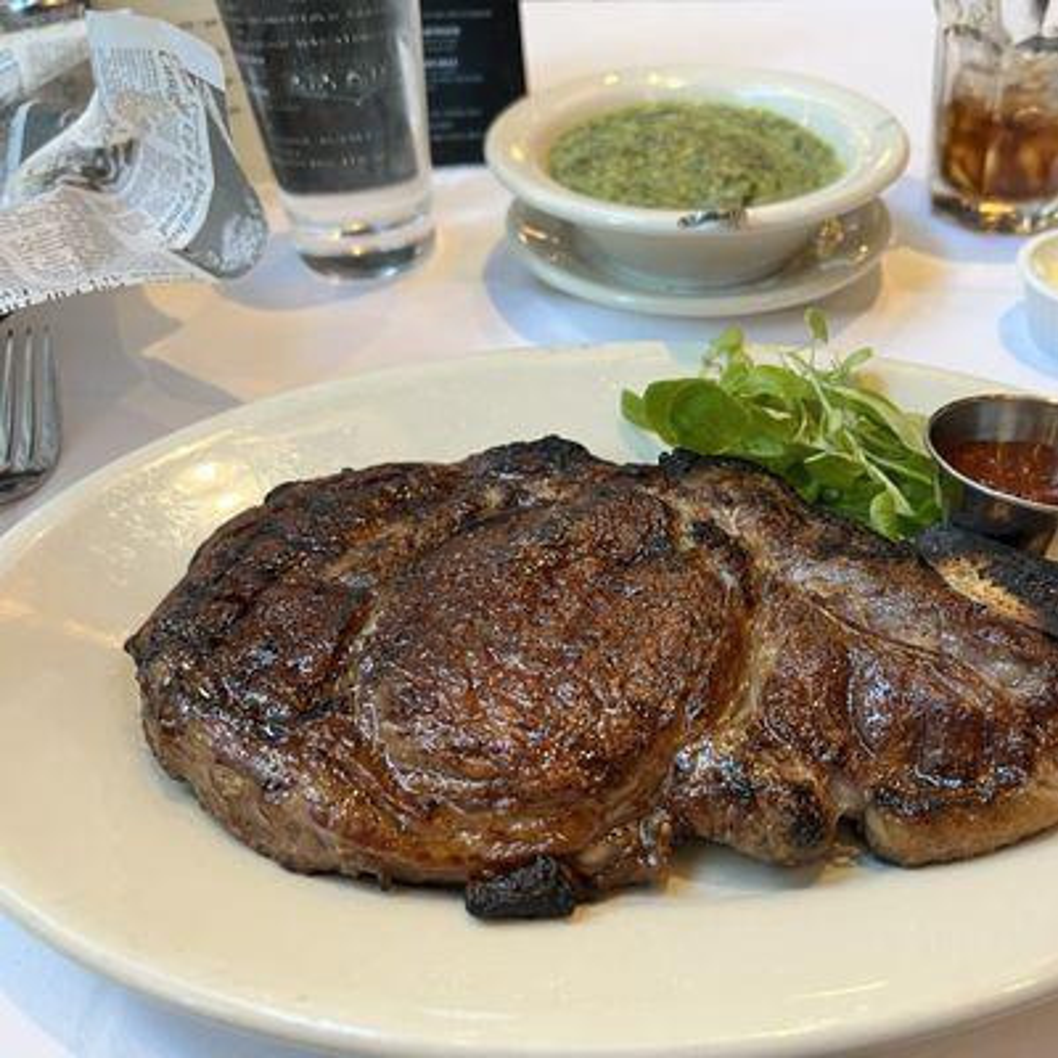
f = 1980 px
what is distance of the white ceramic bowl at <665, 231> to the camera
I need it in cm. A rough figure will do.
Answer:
The white ceramic bowl at <665, 231> sits about 65 centimetres away.
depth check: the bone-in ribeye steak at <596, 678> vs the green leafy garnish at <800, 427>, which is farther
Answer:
I'd go with the green leafy garnish.
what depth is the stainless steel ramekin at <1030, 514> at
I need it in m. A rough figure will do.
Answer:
About 0.55 metres from the camera.
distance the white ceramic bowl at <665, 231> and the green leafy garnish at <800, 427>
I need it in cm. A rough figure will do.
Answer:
roughly 10 centimetres
